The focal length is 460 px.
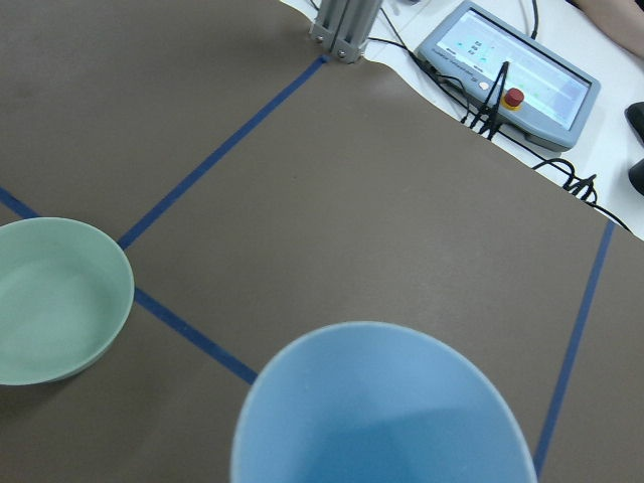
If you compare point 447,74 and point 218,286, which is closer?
point 218,286

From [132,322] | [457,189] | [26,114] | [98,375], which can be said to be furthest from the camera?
[457,189]

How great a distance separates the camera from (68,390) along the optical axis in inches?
12.94

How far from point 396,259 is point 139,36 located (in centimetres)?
37.6

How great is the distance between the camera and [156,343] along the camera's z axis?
0.359 m

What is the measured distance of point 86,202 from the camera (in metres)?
0.404

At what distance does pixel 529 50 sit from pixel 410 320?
2.112 feet

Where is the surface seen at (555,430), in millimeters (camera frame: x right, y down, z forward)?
(205, 167, 406)

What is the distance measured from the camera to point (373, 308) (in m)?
0.421

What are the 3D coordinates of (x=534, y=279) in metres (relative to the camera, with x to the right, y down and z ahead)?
(0.221, 0.041, 0.483)

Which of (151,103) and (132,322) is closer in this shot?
(132,322)

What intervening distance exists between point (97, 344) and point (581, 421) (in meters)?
0.415

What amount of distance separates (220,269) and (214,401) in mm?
111

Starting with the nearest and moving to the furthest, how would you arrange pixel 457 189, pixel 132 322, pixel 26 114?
pixel 132 322 → pixel 26 114 → pixel 457 189

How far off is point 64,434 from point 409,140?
434 millimetres

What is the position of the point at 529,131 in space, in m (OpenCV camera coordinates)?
(0.323, -0.169, 0.721)

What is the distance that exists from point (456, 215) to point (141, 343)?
0.335 meters

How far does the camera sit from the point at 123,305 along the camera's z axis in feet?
1.119

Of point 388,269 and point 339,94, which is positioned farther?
point 339,94

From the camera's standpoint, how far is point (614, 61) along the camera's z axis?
3.042 feet

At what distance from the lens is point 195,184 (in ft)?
1.442

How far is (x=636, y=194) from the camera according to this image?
2.427 ft

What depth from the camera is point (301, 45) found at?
1.886ft
